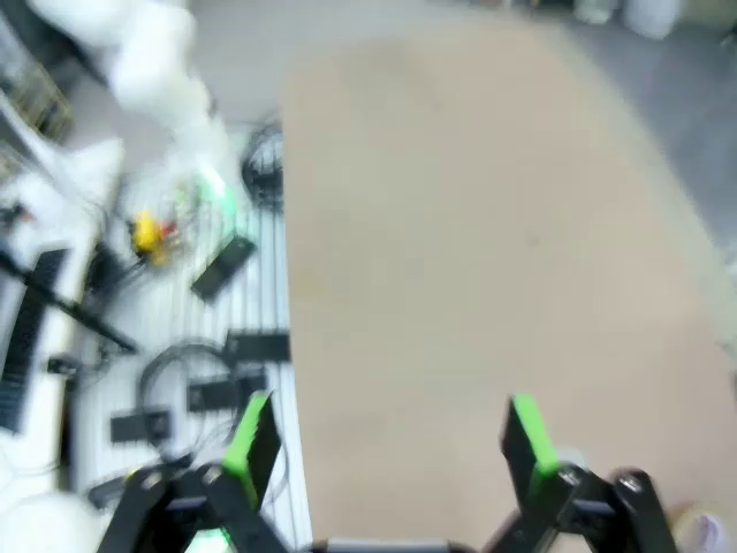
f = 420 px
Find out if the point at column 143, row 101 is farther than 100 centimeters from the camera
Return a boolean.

False

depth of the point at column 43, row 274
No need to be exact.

Approx. 76 centimeters

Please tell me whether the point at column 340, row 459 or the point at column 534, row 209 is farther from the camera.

The point at column 534, row 209

